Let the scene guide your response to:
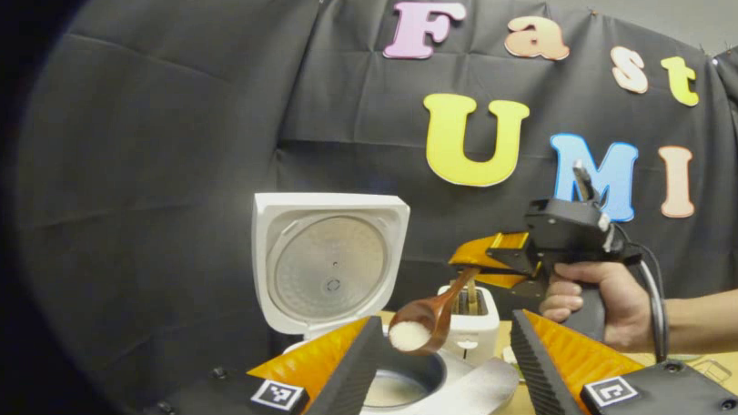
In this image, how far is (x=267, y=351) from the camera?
3.064 ft

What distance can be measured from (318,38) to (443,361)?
1.30 metres

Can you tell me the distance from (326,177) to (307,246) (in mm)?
635

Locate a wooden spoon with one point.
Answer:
[425,323]

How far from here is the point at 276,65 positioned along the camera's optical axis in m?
0.92

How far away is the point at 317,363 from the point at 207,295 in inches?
32.12

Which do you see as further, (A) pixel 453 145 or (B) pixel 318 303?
(A) pixel 453 145

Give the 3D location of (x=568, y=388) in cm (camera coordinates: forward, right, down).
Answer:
(6.4, 6.1, 7.4)

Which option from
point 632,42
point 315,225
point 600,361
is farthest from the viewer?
point 632,42

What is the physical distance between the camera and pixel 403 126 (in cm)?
94.3

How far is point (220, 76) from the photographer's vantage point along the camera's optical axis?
2.330 ft

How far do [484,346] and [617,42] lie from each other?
1.34 metres

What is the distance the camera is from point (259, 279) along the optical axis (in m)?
0.36

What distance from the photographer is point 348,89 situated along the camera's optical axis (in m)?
1.00

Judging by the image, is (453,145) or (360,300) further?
(453,145)

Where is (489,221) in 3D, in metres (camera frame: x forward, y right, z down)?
(0.878, 0.384, 0.055)

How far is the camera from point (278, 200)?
34.2 cm

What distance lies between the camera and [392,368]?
493 mm
